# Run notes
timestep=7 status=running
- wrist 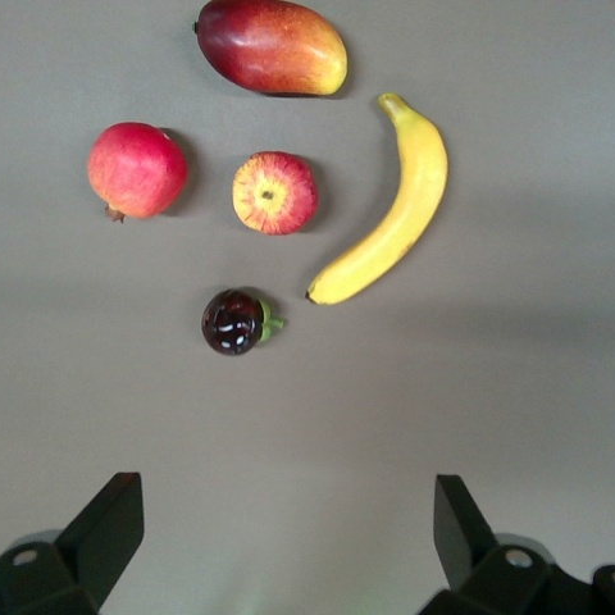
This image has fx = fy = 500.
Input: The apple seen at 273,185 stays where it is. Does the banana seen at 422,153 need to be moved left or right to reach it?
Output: left
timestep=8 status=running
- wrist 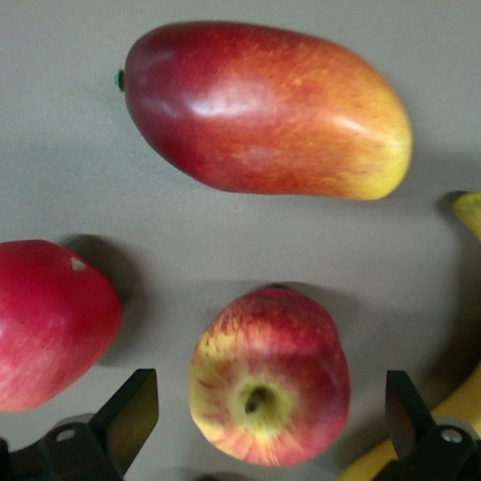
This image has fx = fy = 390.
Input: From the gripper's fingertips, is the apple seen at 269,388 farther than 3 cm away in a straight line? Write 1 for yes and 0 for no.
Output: 0
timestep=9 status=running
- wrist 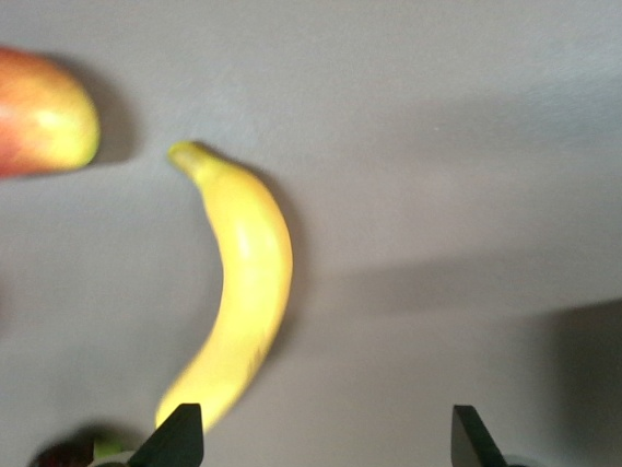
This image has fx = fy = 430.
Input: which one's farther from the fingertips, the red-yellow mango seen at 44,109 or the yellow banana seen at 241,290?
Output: red-yellow mango
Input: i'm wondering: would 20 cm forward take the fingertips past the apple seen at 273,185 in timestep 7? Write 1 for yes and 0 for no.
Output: 0
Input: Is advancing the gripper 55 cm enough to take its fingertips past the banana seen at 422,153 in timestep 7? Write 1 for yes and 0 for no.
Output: 1
